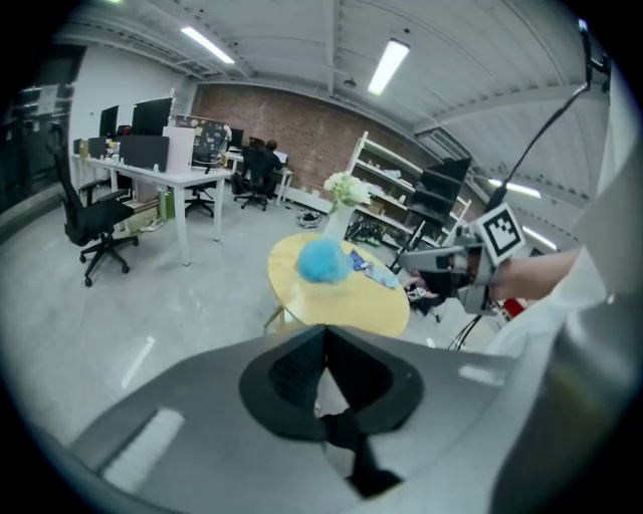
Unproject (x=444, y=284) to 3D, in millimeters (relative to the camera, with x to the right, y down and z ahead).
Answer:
(202, 57, 210)

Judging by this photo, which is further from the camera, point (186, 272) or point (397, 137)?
point (397, 137)

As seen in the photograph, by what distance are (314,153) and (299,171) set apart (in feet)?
1.824

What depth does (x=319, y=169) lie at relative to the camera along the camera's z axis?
3.362 meters

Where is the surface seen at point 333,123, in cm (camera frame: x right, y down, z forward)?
(23.6, -290.4, 287.8)

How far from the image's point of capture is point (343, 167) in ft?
10.913

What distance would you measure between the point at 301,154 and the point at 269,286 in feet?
10.572

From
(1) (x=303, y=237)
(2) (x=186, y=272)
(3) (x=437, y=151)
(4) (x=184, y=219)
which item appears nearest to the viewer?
(1) (x=303, y=237)

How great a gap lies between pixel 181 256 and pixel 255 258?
732 millimetres

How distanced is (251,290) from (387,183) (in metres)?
3.564

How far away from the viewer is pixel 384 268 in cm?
73.6

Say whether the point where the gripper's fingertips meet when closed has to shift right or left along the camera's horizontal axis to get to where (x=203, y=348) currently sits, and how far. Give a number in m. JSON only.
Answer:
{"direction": "left", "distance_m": 0.716}

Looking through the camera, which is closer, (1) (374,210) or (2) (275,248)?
(2) (275,248)

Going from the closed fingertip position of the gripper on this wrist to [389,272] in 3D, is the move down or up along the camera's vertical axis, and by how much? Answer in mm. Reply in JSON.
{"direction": "down", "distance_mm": 53}

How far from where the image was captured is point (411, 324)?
147.0 cm

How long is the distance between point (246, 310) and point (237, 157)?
319.7 cm

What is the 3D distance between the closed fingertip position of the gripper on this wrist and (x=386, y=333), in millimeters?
395

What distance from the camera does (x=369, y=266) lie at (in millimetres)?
675

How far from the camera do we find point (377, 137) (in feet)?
9.732

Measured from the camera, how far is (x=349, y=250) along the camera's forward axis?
79.1 centimetres

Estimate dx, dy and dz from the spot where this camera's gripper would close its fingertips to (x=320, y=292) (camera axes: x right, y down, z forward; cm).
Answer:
(-1.3, 7.8, 35.6)

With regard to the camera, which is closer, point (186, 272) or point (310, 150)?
point (186, 272)

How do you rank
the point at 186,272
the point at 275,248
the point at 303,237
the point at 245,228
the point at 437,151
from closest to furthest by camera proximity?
the point at 275,248 → the point at 303,237 → the point at 186,272 → the point at 245,228 → the point at 437,151

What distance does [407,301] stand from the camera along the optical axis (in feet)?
1.879

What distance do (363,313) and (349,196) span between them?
0.388m

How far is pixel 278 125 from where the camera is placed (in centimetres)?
289.4

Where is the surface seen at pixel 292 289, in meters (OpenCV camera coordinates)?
(-0.088, 0.115, 0.435)
